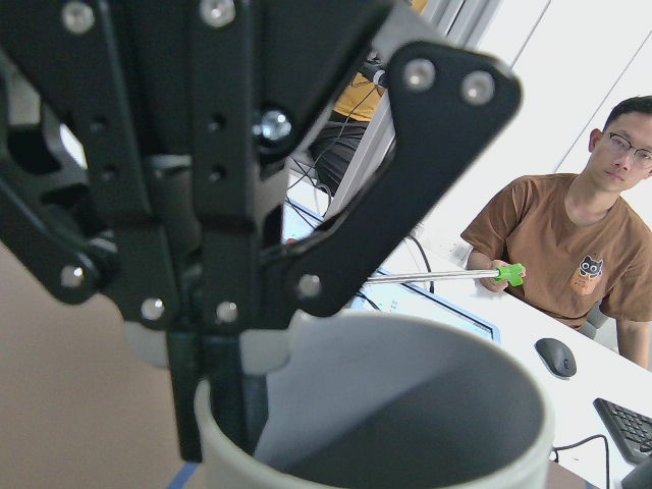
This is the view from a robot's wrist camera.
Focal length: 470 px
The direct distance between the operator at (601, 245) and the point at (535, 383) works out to 1.474 metres.
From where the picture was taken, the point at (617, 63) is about 2.019 metres away.
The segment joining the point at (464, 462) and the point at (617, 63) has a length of 2.387 metres.
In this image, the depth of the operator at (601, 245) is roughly 1.388 metres.
